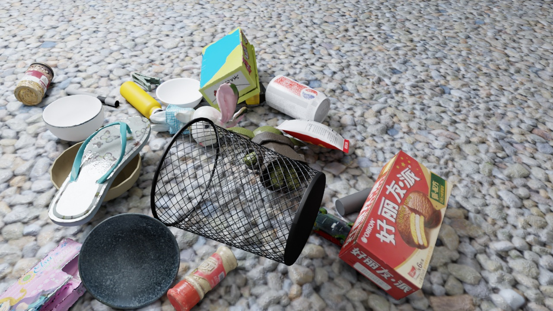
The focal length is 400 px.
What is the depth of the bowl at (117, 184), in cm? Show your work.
Opposite edges: (53, 163), (136, 180)
Actual size ≈ 15.4 cm
Apparent size = √((136 - 53)² + (180 - 163)²) = 85 px
Depth = focal length × actual size / apparent size = 400 × 15.4 / 85 = 72.5 cm
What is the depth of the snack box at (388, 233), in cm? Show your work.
Opposite edges: (430, 171), (373, 283)
Actual size ≈ 20.5 cm
Apparent size = √((430 - 373)² + (283 - 171)²) = 126 px
Depth = focal length × actual size / apparent size = 400 × 20.5 / 126 = 65.1 cm
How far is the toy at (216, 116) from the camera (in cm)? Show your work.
Opposite edges: (151, 129), (238, 94)
Actual size ≈ 19.4 cm
Apparent size = √((238 - 151)² + (129 - 94)²) = 94 px
Depth = focal length × actual size / apparent size = 400 × 19.4 / 94 = 82.6 cm
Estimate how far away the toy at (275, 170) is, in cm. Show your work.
Opposite edges: (227, 129), (309, 176)
Actual size ≈ 17.9 cm
Apparent size = √((309 - 227)² + (176 - 129)²) = 95 px
Depth = focal length × actual size / apparent size = 400 × 17.9 / 95 = 75.4 cm
